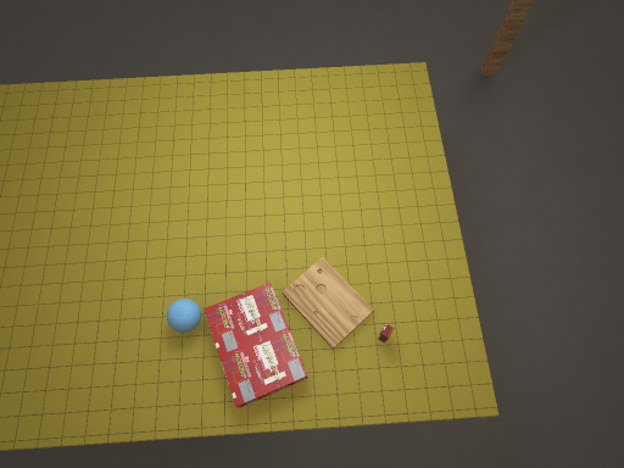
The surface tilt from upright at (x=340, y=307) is 90 deg.
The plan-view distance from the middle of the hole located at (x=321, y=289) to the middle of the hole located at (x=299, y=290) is 1.8 inches.
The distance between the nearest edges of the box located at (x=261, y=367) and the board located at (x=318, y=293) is 0.6 inches.
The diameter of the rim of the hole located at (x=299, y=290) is 1.0 inches.
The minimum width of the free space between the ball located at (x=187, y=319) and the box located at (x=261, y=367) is 0.3 inches.
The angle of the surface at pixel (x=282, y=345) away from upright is 90 deg.
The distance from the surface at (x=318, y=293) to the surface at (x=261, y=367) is 7.6 inches.
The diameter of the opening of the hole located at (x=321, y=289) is 0.9 inches.
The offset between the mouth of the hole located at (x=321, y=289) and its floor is 0.3 inches.
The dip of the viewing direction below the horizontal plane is 67 deg.
